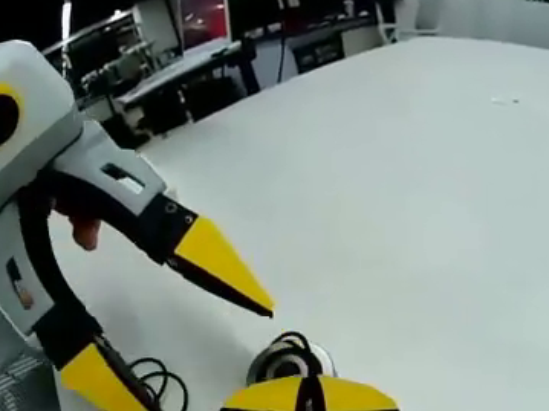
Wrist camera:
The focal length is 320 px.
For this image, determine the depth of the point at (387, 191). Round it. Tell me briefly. Around 25cm.
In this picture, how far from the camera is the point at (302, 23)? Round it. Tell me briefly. Around 219cm.
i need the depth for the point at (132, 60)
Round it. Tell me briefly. 353cm.
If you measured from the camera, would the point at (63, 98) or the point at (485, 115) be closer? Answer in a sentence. I'd say the point at (63, 98).
